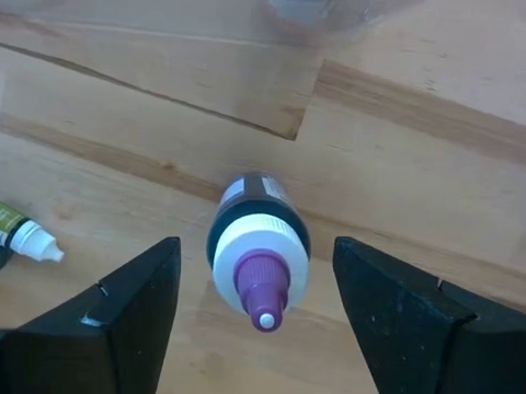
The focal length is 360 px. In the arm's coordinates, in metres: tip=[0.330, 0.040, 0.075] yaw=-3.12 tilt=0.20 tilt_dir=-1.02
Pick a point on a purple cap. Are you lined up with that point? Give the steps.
Purple cap: pixel (261, 278)
Where the gripper would land: (266, 257)
Error right in the image ≈ -0.002 m
Error up in the image ≈ 0.003 m
Image right, in the arm's axes = (cos(yaw), sin(yaw)) = (cos(-3.12), sin(-3.12)) = (-1.000, -0.022)
Image up, in the arm's axes = (-sin(yaw), cos(yaw)) = (0.022, -1.000)
Move = error right * image right + error up * image up = -0.002 * (-1.000, -0.022) + 0.003 * (0.022, -1.000) = (0.002, -0.003) m
Target = tip + move = (0.330, 0.040) + (0.002, -0.003) = (0.332, 0.037) m
Length of the move = sqrt(0.002^2 + (-0.003)^2) = 0.004 m
Lined up (within 0.02 m)? 0.004 < 0.02, so yes
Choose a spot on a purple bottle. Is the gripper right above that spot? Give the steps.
Purple bottle: pixel (259, 252)
Where the gripper would land: (266, 257)
Error right in the image ≈ -0.003 m
Error up in the image ≈ 0.006 m
Image right, in the arm's axes = (cos(yaw), sin(yaw)) = (cos(-3.12), sin(-3.12)) = (-1.000, -0.022)
Image up, in the arm's axes = (-sin(yaw), cos(yaw)) = (0.022, -1.000)
Move = error right * image right + error up * image up = -0.003 * (-1.000, -0.022) + 0.006 * (0.022, -1.000) = (0.003, -0.006) m
Target = tip + move = (0.330, 0.040) + (0.003, -0.006) = (0.333, 0.034) m
Length of the move = sqrt(0.003^2 + (-0.006)^2) = 0.007 m
Lined up (within 0.02 m)? 0.007 < 0.02, so yes
